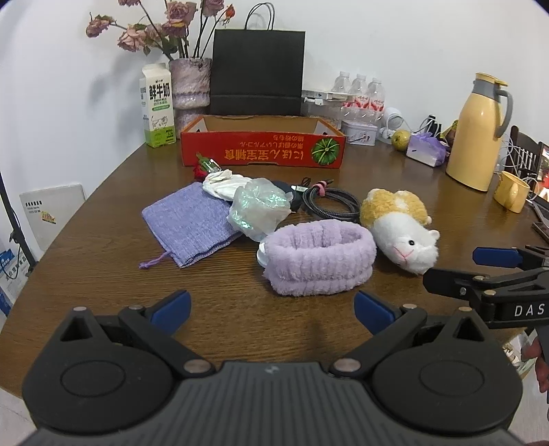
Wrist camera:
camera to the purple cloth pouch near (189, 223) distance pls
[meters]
0.284

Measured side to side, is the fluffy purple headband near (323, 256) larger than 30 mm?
Yes.

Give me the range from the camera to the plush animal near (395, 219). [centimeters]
25.4

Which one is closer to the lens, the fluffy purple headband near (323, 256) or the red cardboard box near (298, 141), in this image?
fluffy purple headband

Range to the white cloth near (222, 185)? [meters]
0.309

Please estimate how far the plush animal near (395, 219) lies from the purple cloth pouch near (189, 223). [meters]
0.230

